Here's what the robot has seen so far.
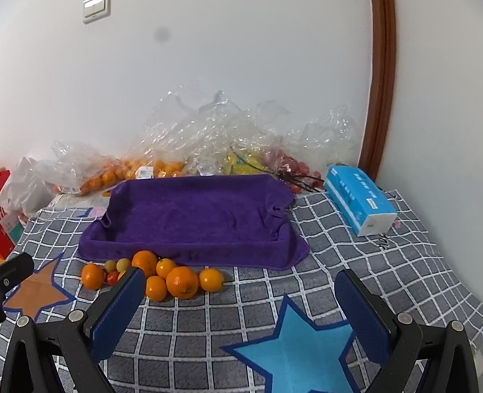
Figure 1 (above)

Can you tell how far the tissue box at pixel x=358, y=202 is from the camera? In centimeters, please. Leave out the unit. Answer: 35.1
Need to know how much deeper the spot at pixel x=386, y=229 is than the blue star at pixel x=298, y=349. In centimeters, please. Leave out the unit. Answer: 15.7
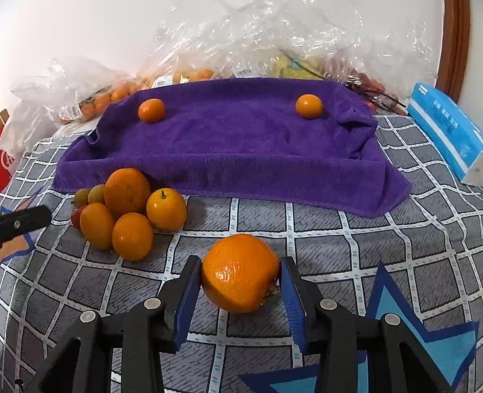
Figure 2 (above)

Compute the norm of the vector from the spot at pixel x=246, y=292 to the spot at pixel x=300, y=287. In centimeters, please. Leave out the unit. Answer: 2.5
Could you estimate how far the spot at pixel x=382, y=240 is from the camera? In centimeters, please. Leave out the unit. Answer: 13.1
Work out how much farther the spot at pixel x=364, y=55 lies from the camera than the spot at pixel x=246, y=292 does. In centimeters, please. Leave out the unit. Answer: 20.2
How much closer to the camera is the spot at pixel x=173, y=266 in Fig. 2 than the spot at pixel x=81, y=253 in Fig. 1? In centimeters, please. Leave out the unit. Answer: 16.2
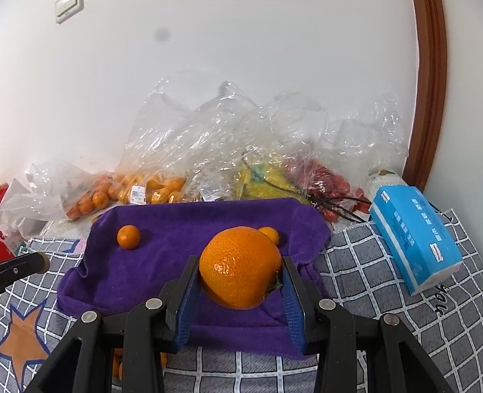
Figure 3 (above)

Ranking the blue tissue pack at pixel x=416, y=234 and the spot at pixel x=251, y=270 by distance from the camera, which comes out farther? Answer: blue tissue pack at pixel x=416, y=234
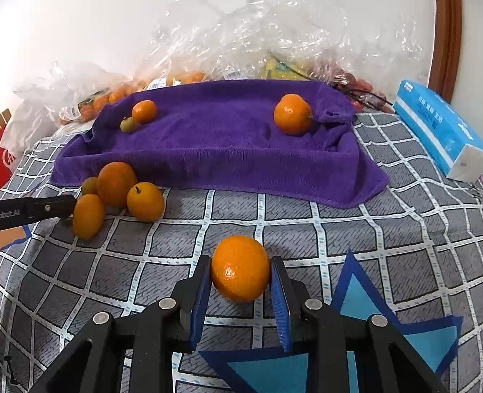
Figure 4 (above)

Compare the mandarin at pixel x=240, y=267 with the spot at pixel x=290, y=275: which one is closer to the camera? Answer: mandarin at pixel x=240, y=267
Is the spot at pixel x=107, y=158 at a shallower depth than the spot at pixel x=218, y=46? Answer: Yes.
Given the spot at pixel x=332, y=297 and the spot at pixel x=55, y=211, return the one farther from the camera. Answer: spot at pixel x=55, y=211
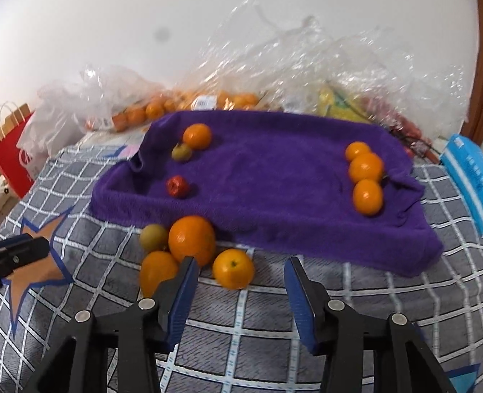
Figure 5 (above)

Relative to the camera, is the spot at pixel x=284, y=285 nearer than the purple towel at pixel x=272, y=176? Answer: Yes.
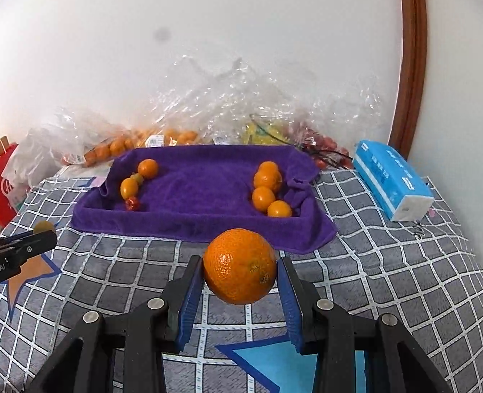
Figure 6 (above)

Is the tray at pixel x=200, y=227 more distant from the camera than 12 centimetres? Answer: Yes.
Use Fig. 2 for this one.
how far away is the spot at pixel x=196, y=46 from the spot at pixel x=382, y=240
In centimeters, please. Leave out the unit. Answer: 42.1
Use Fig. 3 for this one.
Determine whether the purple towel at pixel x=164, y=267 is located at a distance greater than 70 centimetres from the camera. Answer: No.
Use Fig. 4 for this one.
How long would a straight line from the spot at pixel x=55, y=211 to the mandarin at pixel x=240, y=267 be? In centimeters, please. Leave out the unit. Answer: 17.1
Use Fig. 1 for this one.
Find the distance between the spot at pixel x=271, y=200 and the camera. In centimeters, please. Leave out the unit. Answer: 41.1
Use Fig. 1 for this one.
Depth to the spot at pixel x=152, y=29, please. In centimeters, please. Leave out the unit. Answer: 40.7
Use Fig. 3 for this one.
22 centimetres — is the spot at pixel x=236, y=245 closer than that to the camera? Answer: Yes.
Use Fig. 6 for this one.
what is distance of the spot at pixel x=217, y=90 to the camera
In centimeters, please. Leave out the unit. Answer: 45.4
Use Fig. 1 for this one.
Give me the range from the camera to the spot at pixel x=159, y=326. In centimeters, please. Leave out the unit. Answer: 22.9
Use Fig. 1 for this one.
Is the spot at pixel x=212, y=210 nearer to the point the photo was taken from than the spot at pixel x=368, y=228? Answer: No.
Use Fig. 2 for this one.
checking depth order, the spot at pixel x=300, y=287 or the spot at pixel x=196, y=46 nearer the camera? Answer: spot at pixel x=300, y=287
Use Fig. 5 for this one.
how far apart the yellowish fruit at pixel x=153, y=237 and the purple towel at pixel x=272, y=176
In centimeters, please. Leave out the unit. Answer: 14.5
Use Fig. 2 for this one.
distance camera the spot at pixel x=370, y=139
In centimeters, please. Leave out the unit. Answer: 17.2
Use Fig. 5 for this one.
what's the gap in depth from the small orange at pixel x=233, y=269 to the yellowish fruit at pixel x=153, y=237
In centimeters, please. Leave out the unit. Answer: 3.0
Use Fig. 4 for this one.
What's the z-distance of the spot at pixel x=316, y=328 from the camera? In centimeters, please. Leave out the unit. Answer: 6.2
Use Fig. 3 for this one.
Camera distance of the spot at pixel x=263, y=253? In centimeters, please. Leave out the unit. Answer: 10.1
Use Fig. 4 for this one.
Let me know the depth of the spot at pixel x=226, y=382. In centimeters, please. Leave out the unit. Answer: 8.2
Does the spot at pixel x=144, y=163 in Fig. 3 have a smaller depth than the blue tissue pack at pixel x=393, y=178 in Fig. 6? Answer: No.
